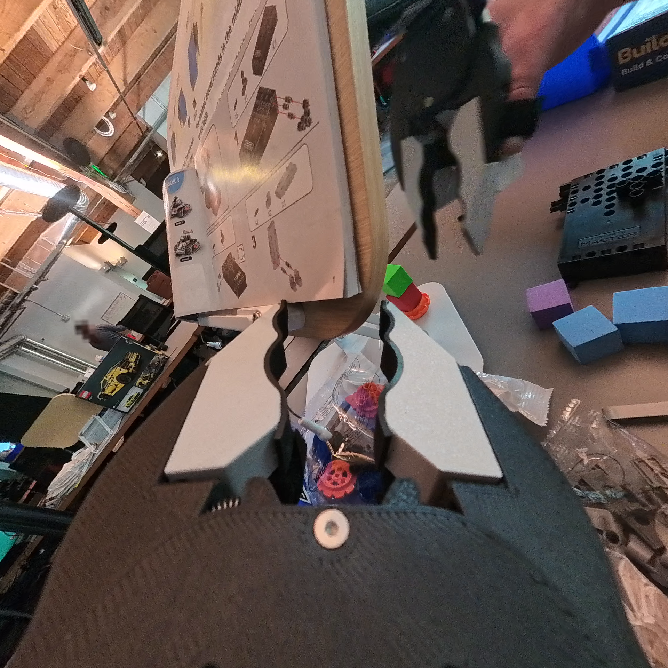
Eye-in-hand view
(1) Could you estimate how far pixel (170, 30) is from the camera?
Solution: About 497.6 centimeters from the camera.
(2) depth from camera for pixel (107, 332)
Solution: It's 428.4 centimeters away.
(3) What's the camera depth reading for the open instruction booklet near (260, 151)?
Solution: That's 14.6 centimeters.
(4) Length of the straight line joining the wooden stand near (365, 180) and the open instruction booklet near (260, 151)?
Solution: Around 7.9 centimeters.
